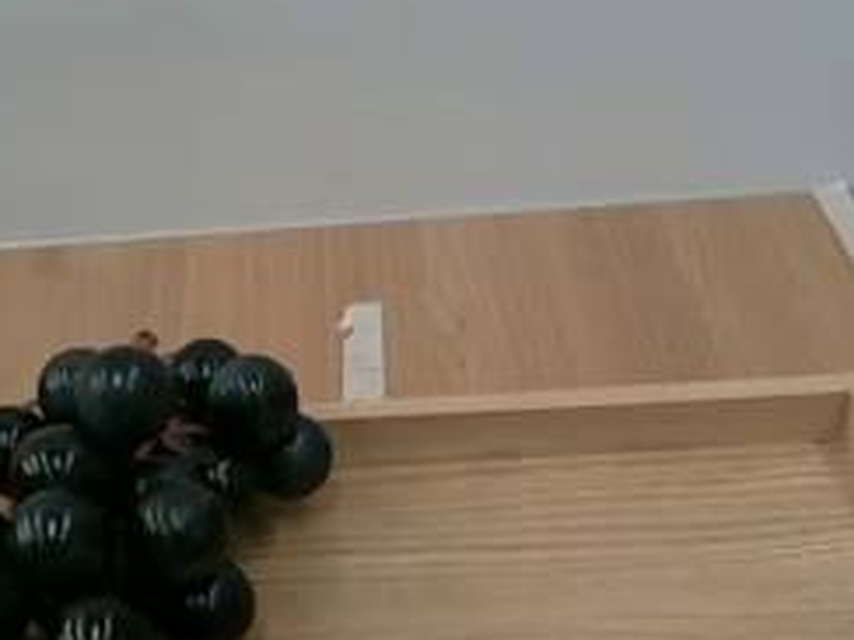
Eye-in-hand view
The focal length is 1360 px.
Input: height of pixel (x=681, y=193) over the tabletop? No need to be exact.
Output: 0 centimeters
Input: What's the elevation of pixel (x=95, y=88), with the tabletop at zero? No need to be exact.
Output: 6 centimeters
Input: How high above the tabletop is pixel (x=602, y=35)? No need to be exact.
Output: 6 centimeters
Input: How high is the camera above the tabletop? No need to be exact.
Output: 22 centimeters
